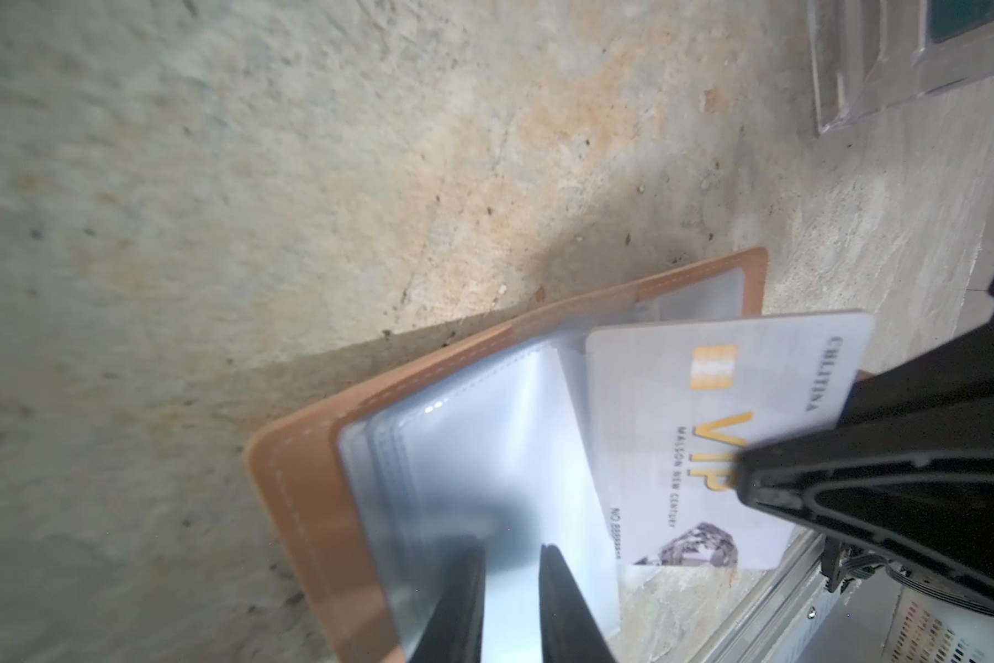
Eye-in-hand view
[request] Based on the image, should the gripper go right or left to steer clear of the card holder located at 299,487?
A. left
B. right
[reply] B. right
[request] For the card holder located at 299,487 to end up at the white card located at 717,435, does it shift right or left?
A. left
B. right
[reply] B. right
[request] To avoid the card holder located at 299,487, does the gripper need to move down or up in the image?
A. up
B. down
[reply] B. down
